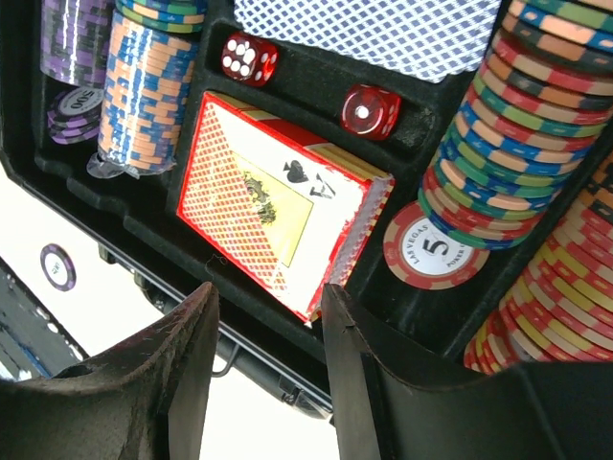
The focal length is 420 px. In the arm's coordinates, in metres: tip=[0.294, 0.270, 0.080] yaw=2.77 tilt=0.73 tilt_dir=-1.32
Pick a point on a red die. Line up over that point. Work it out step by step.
Red die: at (371, 107)
Where the gripper would land: (299, 268)
Offset right in the picture ≈ 0.021 m
Offset up in the picture ≈ 0.063 m
Picture right, in the arm's axes = (cos(yaw), sin(yaw)) = (cos(2.77), sin(2.77)) = (-0.932, 0.363)
Picture up, in the arm's axes = (-sin(yaw), cos(yaw)) = (-0.363, -0.932)
Move = offset right · picture right + offset up · picture up = 0.021 · (-0.932, 0.363) + 0.063 · (-0.363, -0.932) = (-0.042, -0.051) m
New position = tip + move = (0.294, 0.270) + (-0.042, -0.051) = (0.252, 0.219) m
Distance to move = √((-0.042)² + (-0.051)²) = 0.066 m
Lined up before the move (within 0.02 m)? 0.066 ≥ 0.02, so no
